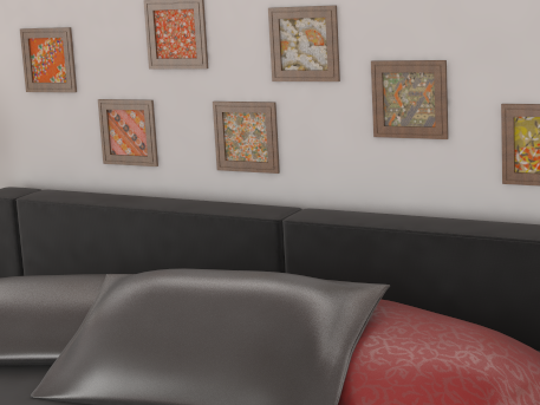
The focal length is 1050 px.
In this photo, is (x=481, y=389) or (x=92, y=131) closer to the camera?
(x=481, y=389)

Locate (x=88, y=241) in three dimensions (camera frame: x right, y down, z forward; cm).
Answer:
(-54, 11, 307)

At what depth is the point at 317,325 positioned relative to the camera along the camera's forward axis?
219cm

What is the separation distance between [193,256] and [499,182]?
85cm

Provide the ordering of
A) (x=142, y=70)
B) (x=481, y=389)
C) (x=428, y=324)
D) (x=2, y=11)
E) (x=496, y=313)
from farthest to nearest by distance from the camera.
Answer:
(x=2, y=11) → (x=142, y=70) → (x=496, y=313) → (x=428, y=324) → (x=481, y=389)

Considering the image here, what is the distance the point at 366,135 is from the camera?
109 inches

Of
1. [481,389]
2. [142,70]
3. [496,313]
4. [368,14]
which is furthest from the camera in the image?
[142,70]

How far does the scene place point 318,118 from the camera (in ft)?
9.29

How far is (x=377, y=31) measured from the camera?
269 centimetres

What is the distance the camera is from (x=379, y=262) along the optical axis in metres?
2.63

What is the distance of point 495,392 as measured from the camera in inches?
79.8

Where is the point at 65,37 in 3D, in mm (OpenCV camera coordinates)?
(-625, -506, 3167)

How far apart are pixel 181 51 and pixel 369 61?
581 mm

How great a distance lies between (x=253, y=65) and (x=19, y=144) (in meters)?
0.93

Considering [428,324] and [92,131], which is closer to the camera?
[428,324]

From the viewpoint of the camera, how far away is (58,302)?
2573 mm

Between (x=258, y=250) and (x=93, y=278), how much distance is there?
440 mm

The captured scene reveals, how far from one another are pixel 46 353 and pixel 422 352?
90cm

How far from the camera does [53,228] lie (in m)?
3.13

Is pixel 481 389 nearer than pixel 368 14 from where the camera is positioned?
Yes

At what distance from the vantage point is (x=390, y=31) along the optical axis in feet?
8.78

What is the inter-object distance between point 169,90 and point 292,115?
0.40 meters

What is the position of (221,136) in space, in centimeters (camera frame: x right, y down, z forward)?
(-14, -19, 298)
